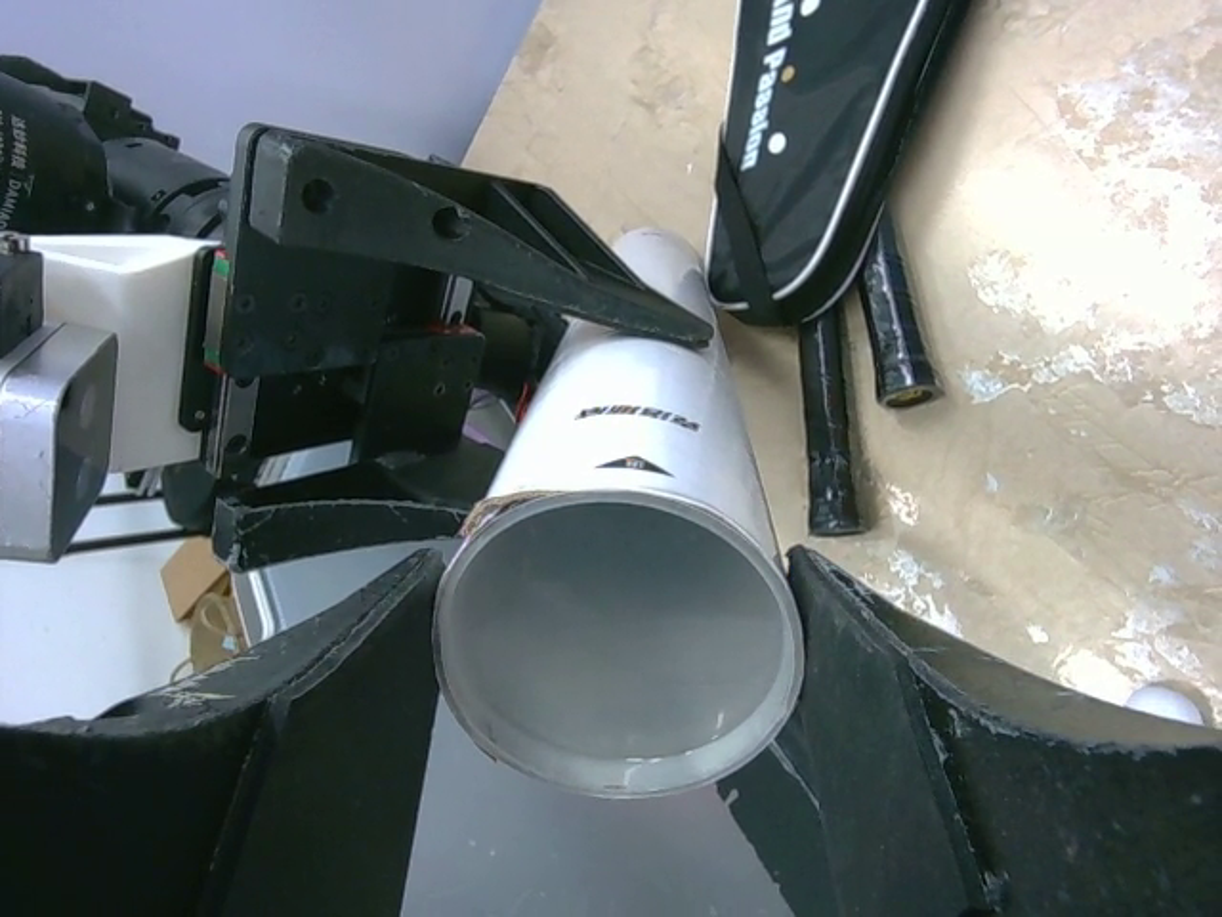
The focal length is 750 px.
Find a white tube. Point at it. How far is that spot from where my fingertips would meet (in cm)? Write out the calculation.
Where the fingertips would meet: at (619, 560), depth ~ 14.9 cm
White tube: at (621, 631), depth ~ 15.1 cm
Forward = object depth - fingertip depth = 15.1 - 14.9 = 0.2 cm
Right of the fingertips ~ 0.0 cm
Down from the fingertips ~ 1.4 cm
Total distance = sqrt(forward**2 + right**2 + down**2) = sqrt(0.2**2 + 0.0**2 + 1.4**2) = 1.4 cm
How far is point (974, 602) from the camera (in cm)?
34.9
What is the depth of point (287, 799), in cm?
7.2
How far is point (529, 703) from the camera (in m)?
0.15
